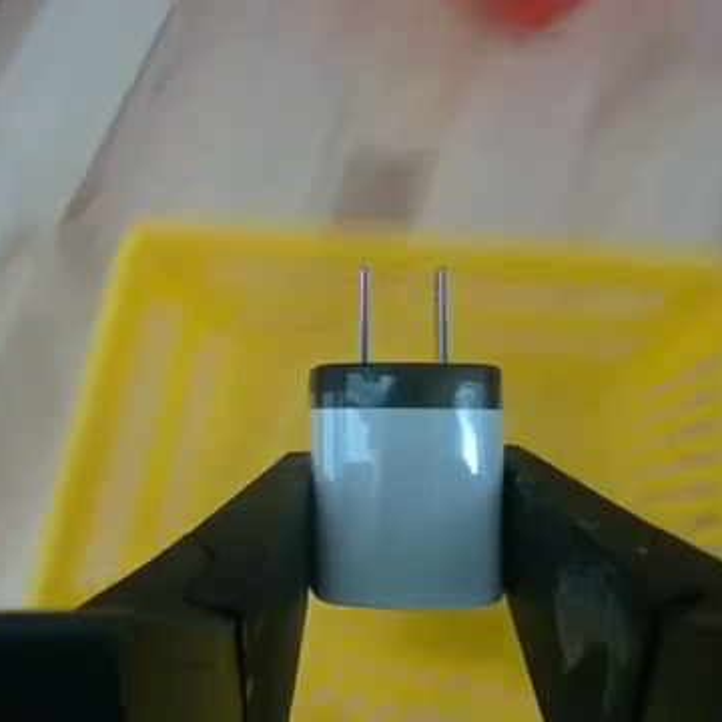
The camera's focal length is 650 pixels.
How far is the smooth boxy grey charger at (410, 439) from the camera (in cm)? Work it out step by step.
Real span: about 2.7 cm
Endpoints: (313, 439), (502, 439)
Apparent span = 502 - 313 = 189 px
Distance = focal length * real span / apparent span = 650 * 2.7 / 189 = 9.3 cm
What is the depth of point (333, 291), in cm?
17.3
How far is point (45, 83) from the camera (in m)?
0.27
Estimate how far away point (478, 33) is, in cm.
23.5
